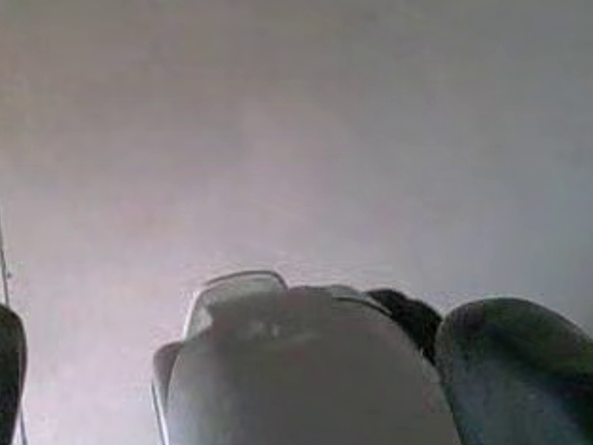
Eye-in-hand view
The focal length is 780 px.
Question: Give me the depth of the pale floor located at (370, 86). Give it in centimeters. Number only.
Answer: 52.8

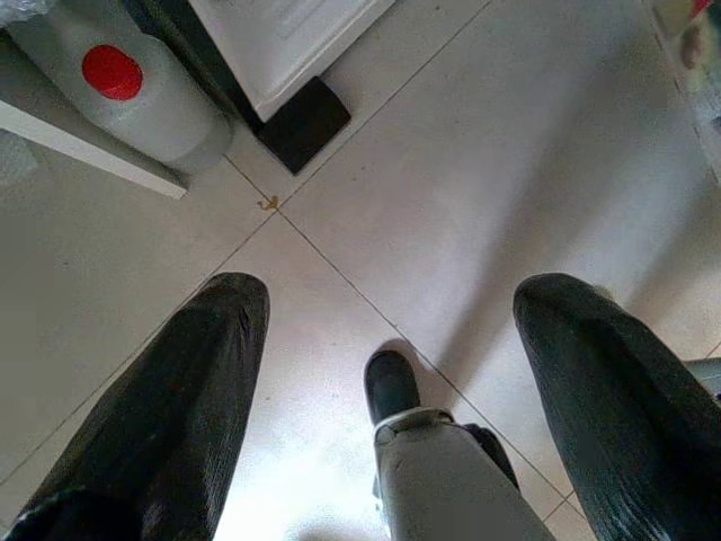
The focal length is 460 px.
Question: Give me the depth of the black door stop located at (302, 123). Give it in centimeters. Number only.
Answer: 58.0

